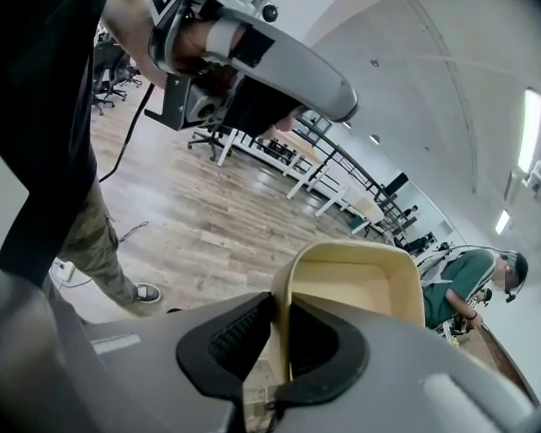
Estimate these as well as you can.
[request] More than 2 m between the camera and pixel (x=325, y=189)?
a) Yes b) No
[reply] a
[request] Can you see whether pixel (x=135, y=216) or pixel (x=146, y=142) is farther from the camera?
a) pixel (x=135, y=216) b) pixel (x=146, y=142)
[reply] b
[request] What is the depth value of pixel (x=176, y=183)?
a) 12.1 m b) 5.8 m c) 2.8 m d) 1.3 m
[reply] d
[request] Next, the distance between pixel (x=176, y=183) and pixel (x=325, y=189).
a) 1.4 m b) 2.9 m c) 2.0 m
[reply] b
